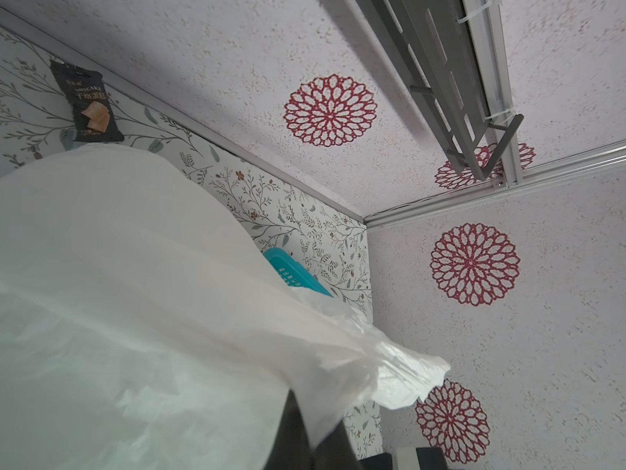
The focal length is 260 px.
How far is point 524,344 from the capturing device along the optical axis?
60.0 centimetres

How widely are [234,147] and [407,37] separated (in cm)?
34.0

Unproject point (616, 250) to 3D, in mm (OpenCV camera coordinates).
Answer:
(645, 32, 537)

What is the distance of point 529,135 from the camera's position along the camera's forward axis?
0.526 meters

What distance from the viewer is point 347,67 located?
39.3cm

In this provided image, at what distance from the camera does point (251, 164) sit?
512mm

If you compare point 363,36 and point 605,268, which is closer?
point 363,36

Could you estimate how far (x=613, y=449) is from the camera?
1.586 feet

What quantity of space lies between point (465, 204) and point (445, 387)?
0.469m

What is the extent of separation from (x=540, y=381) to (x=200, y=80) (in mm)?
878

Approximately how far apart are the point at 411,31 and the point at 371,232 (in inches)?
26.74

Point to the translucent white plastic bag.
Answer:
(122, 305)

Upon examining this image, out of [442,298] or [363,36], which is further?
[442,298]

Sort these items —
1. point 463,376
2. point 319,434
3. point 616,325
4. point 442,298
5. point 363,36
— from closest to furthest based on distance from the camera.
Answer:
1. point 319,434
2. point 363,36
3. point 616,325
4. point 463,376
5. point 442,298

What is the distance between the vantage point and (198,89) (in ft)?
1.397

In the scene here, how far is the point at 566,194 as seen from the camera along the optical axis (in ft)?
1.999

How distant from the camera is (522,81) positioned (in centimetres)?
41.1

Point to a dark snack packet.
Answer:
[89, 106]

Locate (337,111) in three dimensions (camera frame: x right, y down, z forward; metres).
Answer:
(0.045, -0.210, 0.473)
